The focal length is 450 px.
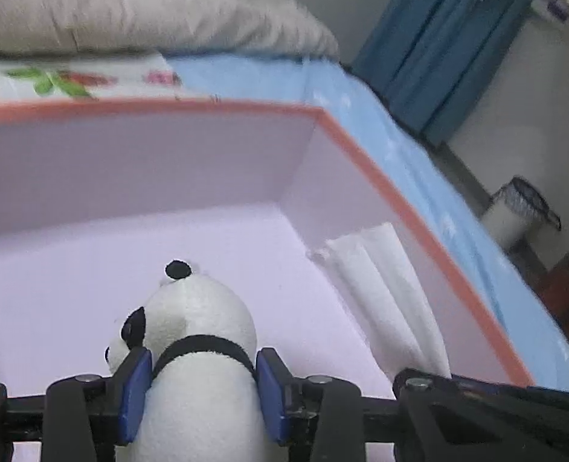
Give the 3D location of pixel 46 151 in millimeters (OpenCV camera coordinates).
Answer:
(-156, -55, 267)

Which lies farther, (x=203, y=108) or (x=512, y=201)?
(x=512, y=201)

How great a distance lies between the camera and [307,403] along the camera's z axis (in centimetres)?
10.8

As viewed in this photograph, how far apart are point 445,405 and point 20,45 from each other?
21.22 inches

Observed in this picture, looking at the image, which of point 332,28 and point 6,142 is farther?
point 332,28

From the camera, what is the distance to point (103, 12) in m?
0.479

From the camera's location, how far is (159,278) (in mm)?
338

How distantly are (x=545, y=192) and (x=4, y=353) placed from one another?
7.260ft

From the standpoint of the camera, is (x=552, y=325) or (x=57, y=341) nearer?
(x=57, y=341)

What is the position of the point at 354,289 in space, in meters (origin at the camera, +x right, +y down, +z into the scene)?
(0.033, 0.027, 0.211)

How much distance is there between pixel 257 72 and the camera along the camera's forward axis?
65.8 cm

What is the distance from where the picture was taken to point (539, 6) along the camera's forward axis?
1667mm

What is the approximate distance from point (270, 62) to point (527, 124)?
5.661 ft

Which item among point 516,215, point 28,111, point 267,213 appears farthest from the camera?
point 516,215

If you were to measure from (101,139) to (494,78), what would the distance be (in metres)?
2.192

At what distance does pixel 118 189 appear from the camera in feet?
1.087

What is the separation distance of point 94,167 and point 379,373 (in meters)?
0.279

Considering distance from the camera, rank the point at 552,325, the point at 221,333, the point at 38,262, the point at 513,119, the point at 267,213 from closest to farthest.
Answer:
the point at 221,333 < the point at 38,262 < the point at 267,213 < the point at 552,325 < the point at 513,119

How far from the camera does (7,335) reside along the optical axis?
0.250m

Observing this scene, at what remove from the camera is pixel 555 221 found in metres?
1.798

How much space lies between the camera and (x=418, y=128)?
7.234ft

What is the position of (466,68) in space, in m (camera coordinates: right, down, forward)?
(0.904, -0.779, 1.964)

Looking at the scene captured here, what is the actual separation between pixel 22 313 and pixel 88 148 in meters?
0.124
